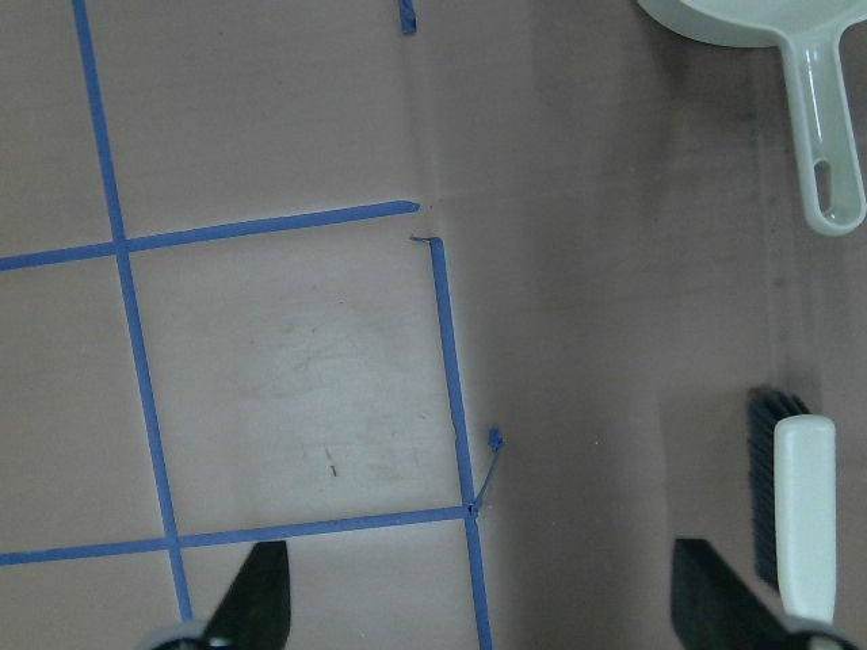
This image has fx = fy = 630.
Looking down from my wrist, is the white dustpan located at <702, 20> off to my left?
No.
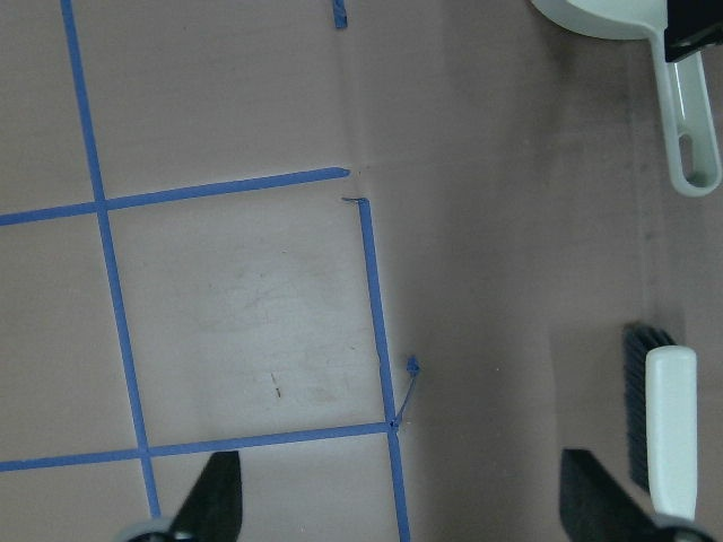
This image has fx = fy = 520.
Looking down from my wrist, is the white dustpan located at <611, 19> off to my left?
No.
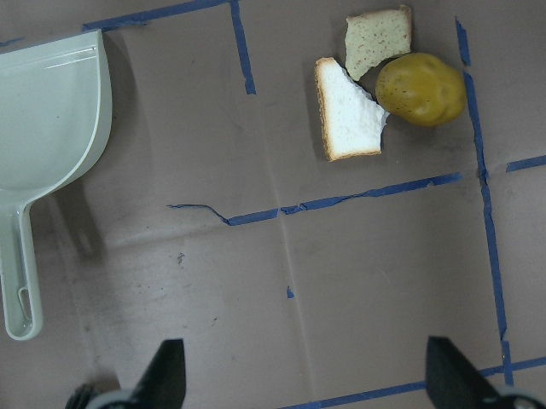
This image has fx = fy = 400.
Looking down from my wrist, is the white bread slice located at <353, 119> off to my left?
No.
